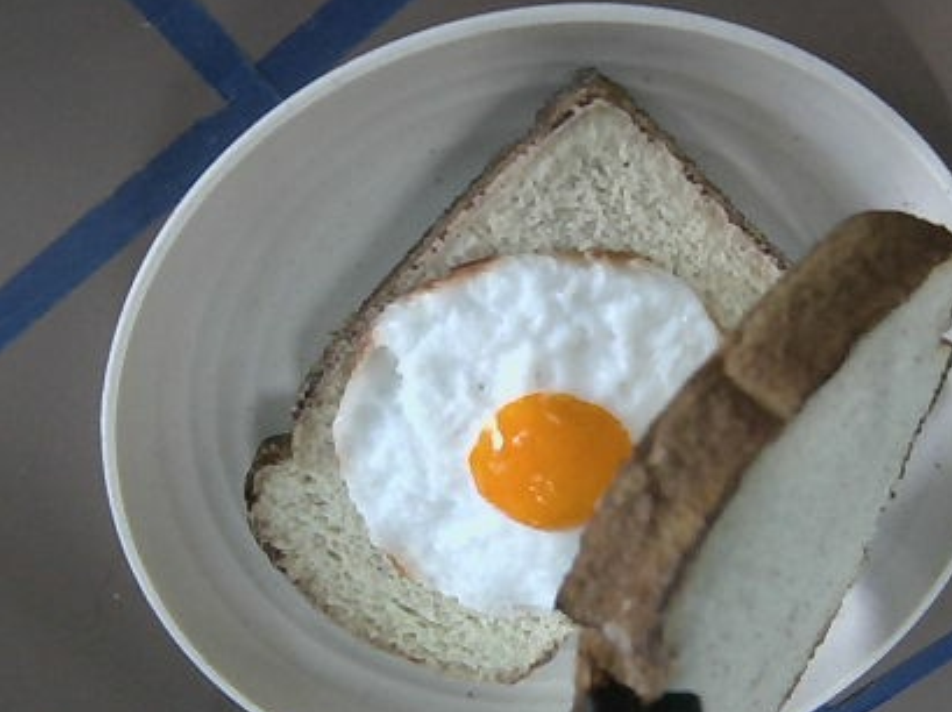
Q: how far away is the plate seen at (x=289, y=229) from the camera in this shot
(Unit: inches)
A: 8.7 inches
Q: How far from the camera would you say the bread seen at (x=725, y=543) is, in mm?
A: 160 millimeters
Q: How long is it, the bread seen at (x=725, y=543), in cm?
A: 8.5 centimeters
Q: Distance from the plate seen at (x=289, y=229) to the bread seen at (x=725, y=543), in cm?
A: 11.4 centimeters
